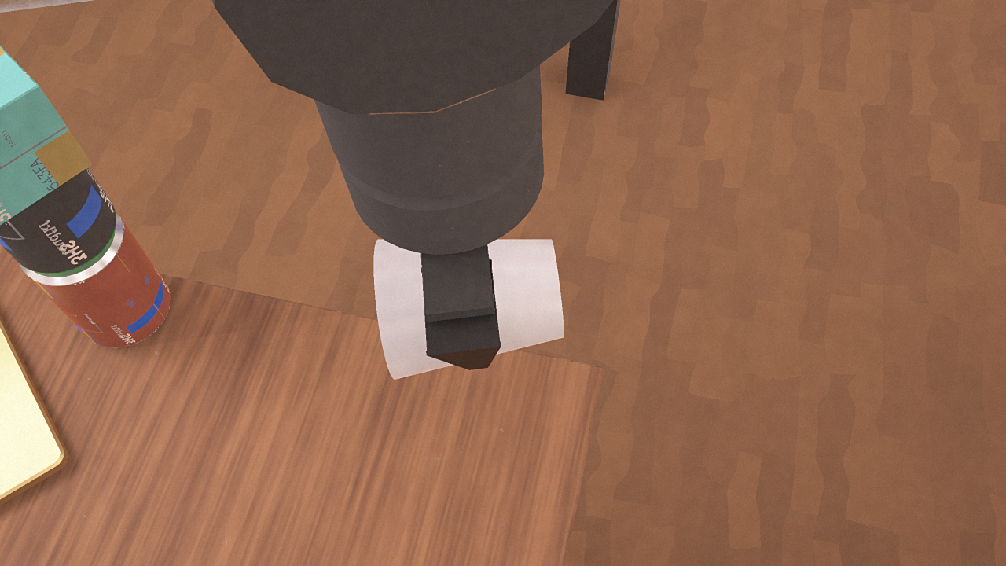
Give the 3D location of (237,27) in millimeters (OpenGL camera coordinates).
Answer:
(-51, 49, -171)

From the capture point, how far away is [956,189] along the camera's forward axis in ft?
5.13

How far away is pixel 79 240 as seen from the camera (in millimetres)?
591

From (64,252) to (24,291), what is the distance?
0.574 feet

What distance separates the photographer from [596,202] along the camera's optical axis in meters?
1.55

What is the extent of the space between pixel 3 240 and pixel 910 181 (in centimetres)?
146.0

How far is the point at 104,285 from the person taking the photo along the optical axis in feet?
2.06

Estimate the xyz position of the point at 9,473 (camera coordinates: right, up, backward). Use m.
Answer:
(-0.358, -0.138, -0.640)

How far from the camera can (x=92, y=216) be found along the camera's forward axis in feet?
1.94

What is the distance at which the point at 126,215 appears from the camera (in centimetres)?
154.7

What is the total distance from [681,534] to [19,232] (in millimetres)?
992

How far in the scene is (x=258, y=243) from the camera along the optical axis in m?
1.52

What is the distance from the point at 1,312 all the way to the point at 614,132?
1.14 metres

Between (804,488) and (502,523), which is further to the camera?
(804,488)

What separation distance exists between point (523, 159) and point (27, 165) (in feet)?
1.09

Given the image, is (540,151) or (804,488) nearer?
(540,151)

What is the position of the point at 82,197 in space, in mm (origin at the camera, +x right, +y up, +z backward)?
(-275, 56, -577)

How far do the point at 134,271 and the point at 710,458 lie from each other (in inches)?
36.82

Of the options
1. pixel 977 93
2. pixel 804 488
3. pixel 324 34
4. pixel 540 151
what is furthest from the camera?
pixel 977 93

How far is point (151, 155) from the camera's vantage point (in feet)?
5.29

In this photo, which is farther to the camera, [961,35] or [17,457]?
[961,35]

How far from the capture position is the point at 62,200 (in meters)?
0.56

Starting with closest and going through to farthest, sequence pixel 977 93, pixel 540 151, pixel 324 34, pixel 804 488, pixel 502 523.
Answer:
pixel 324 34 → pixel 540 151 → pixel 502 523 → pixel 804 488 → pixel 977 93
